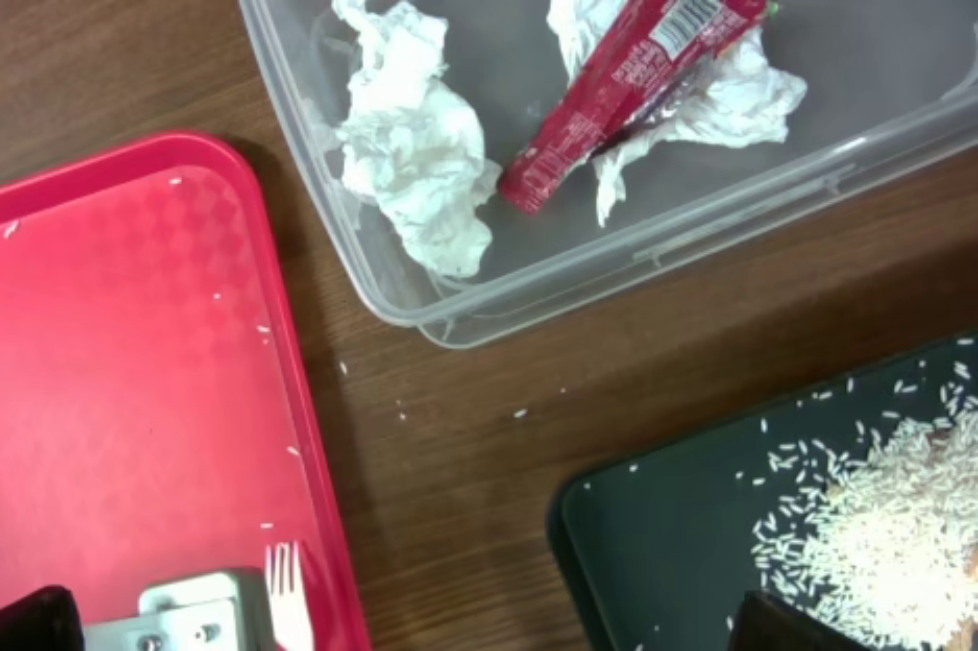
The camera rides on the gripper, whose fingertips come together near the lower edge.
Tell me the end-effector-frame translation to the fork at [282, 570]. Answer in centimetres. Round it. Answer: Using the gripper's own axes, the move from the fingertips to the fork at [282, 570] is 6 cm left, 16 cm down and 19 cm forward.
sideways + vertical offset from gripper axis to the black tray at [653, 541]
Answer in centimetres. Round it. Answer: Move the gripper 11 cm right and 13 cm down.
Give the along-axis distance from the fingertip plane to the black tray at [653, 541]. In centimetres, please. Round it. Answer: I'd say 18 cm.
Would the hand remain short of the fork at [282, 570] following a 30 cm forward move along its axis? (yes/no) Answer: No.
